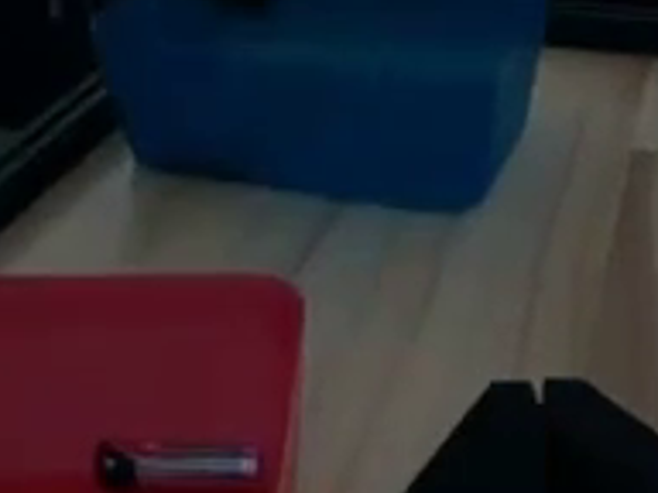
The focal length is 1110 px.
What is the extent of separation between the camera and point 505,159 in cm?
49.9

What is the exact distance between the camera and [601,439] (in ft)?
0.291

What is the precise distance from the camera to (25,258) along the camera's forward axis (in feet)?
1.511

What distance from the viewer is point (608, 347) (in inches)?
15.30

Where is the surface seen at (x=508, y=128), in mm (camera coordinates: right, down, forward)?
(81, -53, 489)

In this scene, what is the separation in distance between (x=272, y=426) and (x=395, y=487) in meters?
0.042

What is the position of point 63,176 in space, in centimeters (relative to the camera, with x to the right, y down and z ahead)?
(-11.9, -3.2, 52.0)

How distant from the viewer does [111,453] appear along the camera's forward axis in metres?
0.338

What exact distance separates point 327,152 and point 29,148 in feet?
0.472

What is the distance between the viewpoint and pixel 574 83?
1.911 feet

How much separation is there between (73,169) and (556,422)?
0.454 meters

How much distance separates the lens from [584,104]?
1.840 ft

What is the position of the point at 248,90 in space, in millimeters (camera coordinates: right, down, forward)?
(-31, -64, 461)

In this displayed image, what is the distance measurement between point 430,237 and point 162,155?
5.09 inches

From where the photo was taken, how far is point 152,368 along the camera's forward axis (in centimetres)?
33.6

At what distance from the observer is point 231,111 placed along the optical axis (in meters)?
0.471
